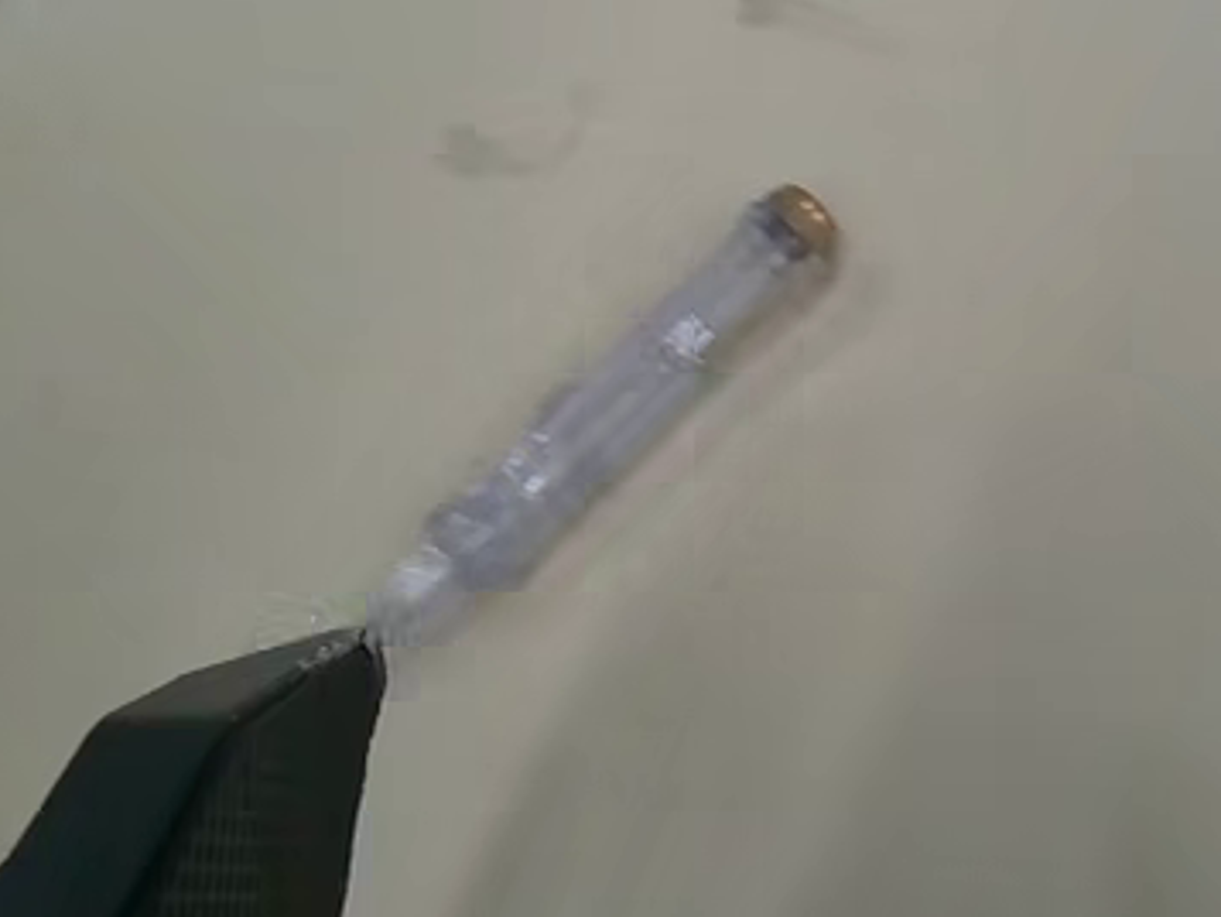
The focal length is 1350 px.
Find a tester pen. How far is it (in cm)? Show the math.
Pixel: (617, 412)
Edges: (562, 386), (639, 464)
Span in pixels = √((639 - 562)² + (464 - 386)²) = 110 px
Physical span ≈ 1.6 cm
Distance from the camera = focal length × physical span / span in pixels = 1350 × 1.6 / 110 = 19.6 cm
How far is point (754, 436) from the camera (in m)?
0.192
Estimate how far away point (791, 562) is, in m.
0.184
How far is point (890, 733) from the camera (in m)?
0.172
